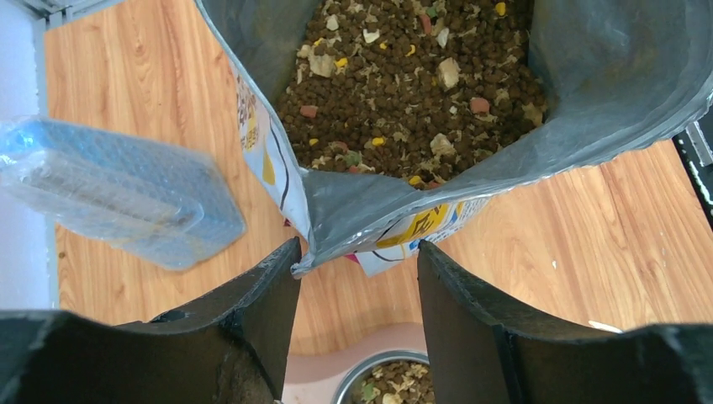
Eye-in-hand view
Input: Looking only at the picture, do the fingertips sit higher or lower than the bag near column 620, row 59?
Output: In the picture, the fingertips appear lower than the bag near column 620, row 59.
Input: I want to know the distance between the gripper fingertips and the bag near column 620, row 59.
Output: Something like 15.2 cm.
